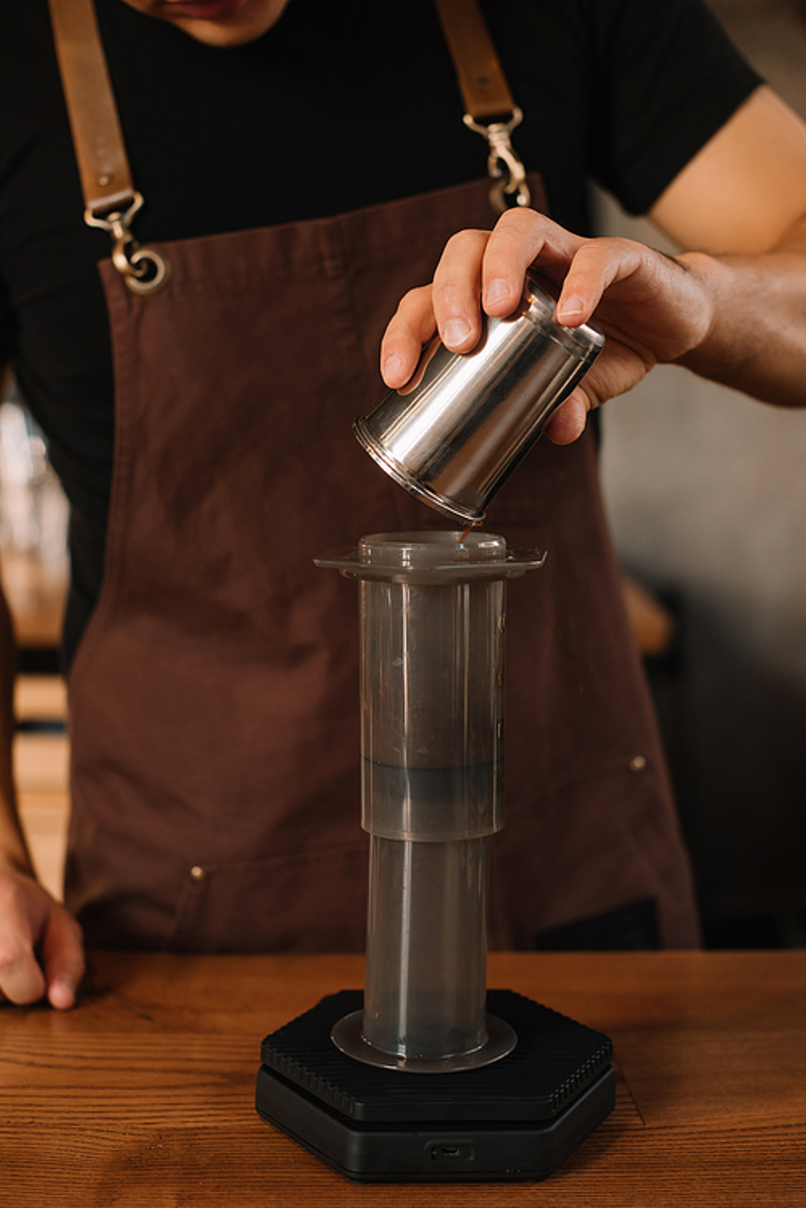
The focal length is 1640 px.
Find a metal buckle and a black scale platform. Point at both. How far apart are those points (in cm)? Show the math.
Metal buckle: pixel (503, 163), depth ~ 96.9 cm
Black scale platform: pixel (440, 1107), depth ~ 67.5 cm
Gap across the image ~ 46.9 cm
Depth gap = 96.9 - 67.5 = 29.4 cm
Straight-line distance = sqrt(gap across the image**2 + depth gap**2) = sqrt(46.9**2 + 29.4**2) = 55.4 cm
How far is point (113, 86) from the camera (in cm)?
95.6
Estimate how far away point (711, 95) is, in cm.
99.9
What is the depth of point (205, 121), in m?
0.961
